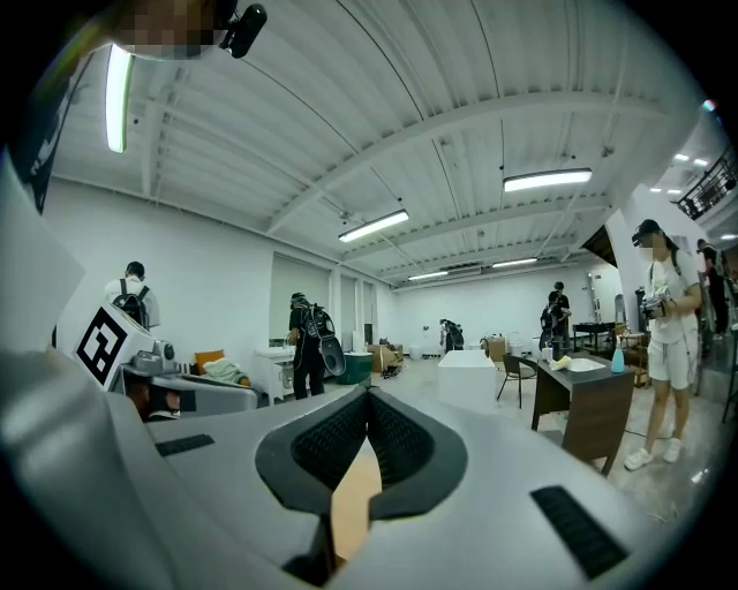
- Tell me the distance from the viewpoint to pixel (437, 352).
- 5.07m
- Give the depth of pixel (291, 387) relative to the camera.
- 2.37m
- If you measured from the camera, would pixel (216, 372) or pixel (398, 228) be closer?
- pixel (216, 372)
